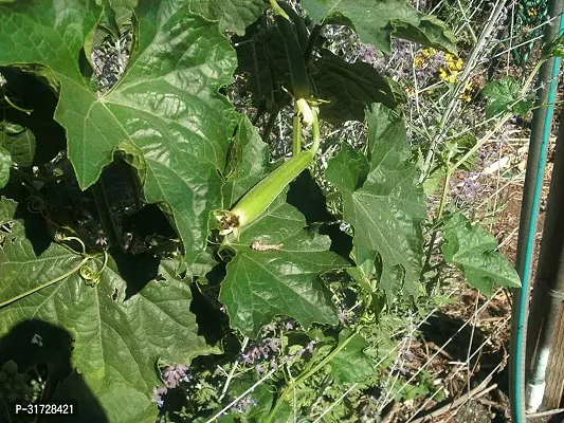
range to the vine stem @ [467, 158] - 173.6 cm
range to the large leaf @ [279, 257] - 127.3 cm
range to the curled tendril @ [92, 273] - 128.0 cm
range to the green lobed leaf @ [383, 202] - 135.0 cm
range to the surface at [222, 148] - 114.0 cm
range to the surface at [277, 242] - 129.2 cm
